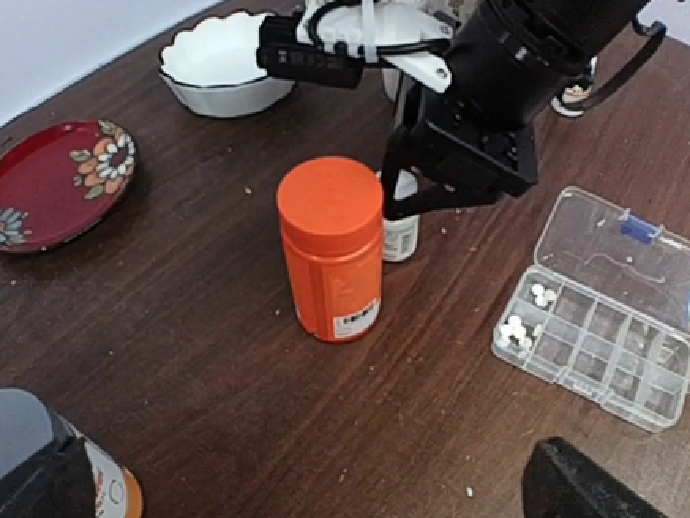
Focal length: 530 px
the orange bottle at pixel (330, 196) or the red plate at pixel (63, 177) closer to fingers The orange bottle.
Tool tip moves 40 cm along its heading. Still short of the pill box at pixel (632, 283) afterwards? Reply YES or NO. NO.
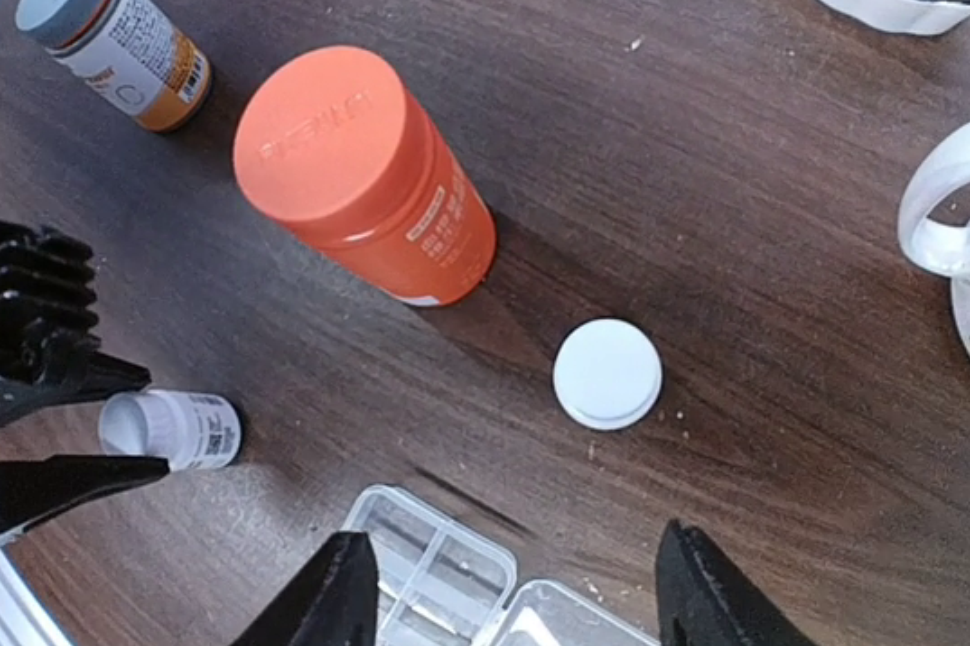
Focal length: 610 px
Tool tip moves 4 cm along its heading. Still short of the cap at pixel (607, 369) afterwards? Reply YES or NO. YES.
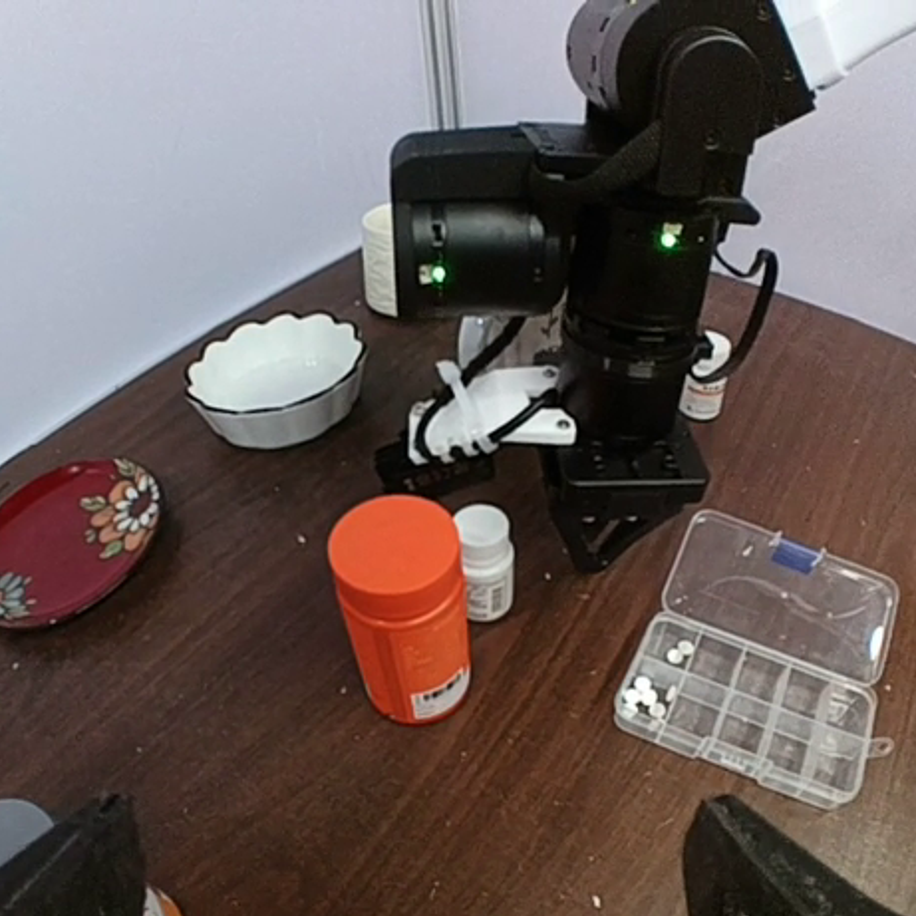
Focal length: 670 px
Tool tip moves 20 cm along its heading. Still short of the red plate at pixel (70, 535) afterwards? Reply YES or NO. YES.
